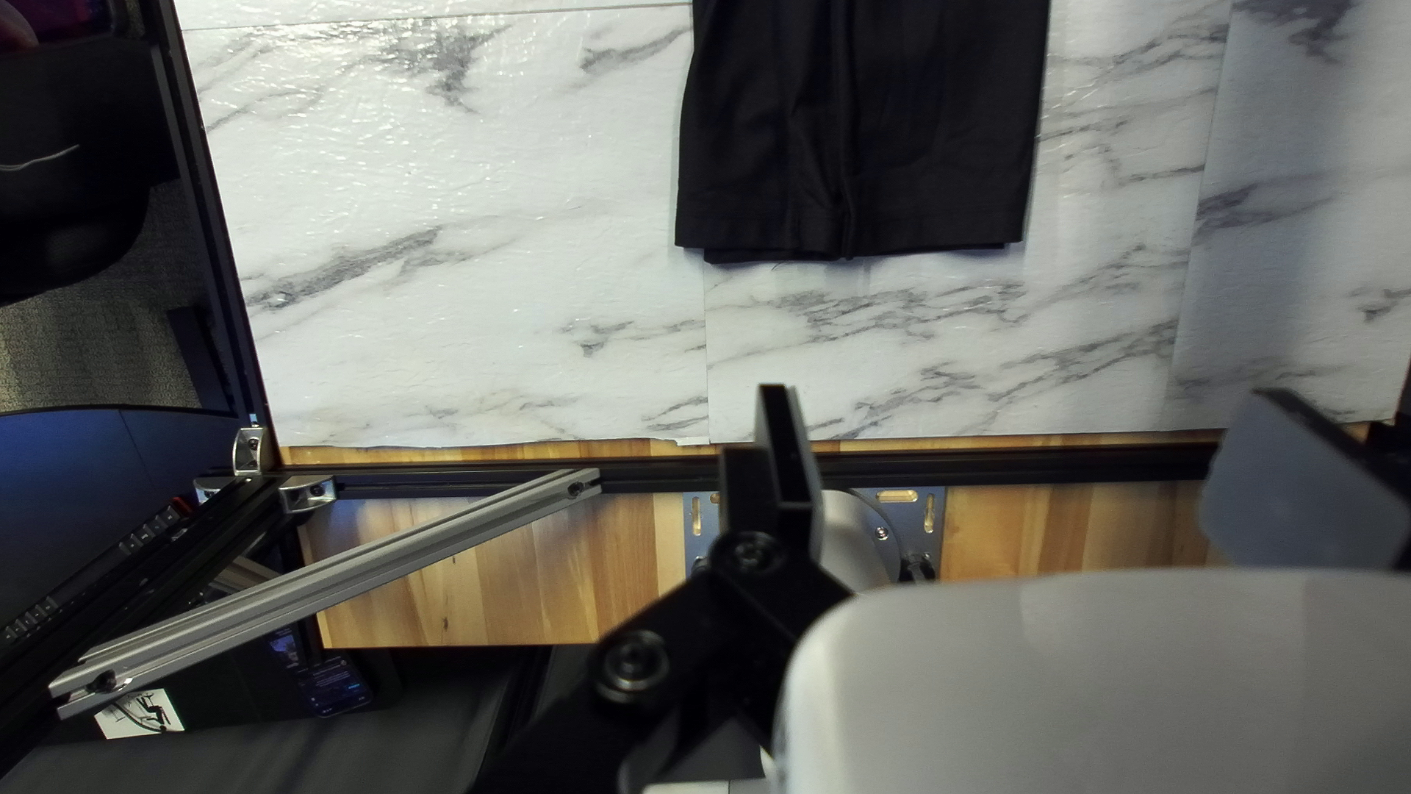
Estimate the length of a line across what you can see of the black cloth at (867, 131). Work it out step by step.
Physical size ≈ 20.8 cm
Edges: (681, 131), (1035, 131)
Apparent size = 1035 - 681 = 354 px
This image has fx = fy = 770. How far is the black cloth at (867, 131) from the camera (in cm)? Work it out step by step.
Depth = focal length * physical size / apparent size = 770 * 20.8 / 354 = 45.2 cm
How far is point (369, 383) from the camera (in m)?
0.54
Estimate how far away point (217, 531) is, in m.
0.48
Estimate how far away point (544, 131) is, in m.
0.47
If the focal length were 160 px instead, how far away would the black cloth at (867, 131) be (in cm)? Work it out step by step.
Depth = focal length * physical size / apparent size = 160 * 20.8 / 354 = 9.4 cm
